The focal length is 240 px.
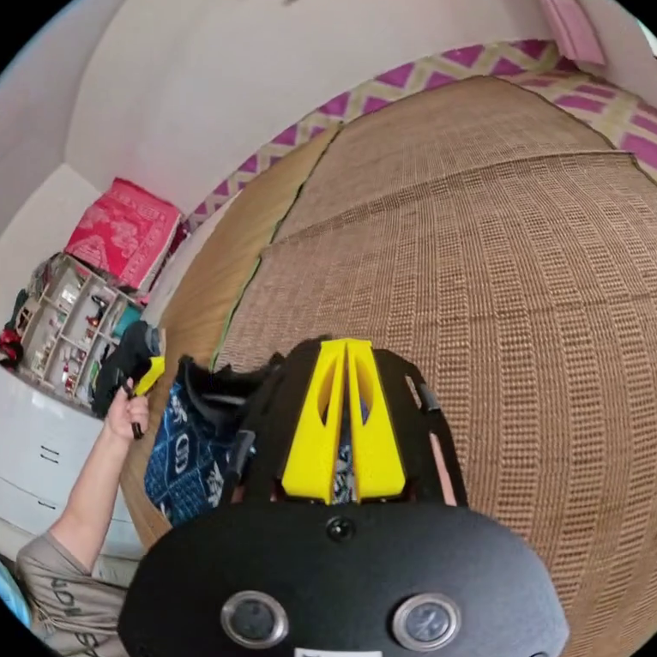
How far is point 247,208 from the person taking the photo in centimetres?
142.6

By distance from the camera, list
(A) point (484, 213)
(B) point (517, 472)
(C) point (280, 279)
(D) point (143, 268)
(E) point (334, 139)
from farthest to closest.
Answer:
1. (D) point (143, 268)
2. (E) point (334, 139)
3. (C) point (280, 279)
4. (A) point (484, 213)
5. (B) point (517, 472)

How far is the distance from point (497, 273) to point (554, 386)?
0.668 ft

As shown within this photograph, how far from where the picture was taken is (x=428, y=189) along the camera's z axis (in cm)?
53.7

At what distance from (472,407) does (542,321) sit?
0.164 m

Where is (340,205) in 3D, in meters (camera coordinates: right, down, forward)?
(0.031, -0.396, 0.732)

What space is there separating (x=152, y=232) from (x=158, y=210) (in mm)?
291

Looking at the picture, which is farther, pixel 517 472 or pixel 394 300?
pixel 394 300

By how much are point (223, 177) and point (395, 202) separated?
226.6 cm

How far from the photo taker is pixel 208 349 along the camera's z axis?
763mm

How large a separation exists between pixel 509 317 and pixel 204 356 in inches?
32.73

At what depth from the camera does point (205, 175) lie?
207.3cm

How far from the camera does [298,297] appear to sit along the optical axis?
1.976 feet

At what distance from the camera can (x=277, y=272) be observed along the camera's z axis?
2.389 ft

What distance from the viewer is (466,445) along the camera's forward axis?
25.4cm

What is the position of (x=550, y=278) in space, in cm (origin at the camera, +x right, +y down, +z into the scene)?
(34.1, -8.5, 27.5)

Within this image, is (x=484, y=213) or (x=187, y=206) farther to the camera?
(x=187, y=206)

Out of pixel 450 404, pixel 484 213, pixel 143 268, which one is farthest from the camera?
pixel 143 268

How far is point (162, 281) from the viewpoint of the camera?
7.619ft

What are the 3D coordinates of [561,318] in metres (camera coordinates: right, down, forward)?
(0.325, -0.020, 0.243)

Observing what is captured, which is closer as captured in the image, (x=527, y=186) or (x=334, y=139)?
(x=527, y=186)

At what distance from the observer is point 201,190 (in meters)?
2.247

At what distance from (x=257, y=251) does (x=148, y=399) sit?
0.860 m
